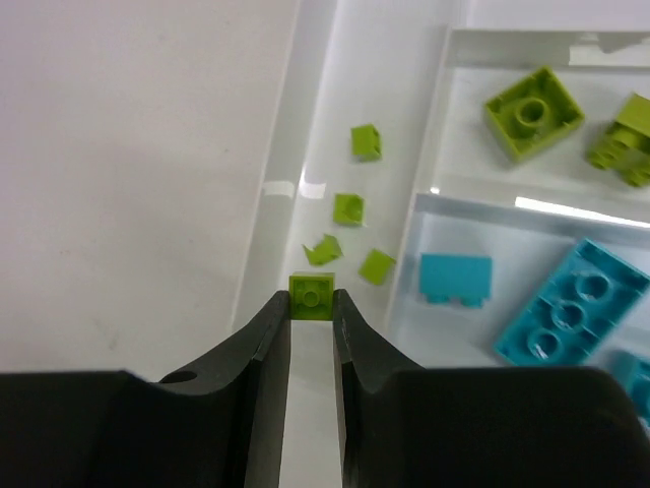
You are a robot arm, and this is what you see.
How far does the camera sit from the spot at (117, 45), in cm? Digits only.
32.5
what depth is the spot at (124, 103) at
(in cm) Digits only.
31.8
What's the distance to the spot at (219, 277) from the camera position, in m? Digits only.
0.272
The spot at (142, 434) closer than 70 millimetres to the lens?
yes
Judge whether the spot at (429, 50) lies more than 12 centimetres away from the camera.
yes
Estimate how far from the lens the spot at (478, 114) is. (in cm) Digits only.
21.2
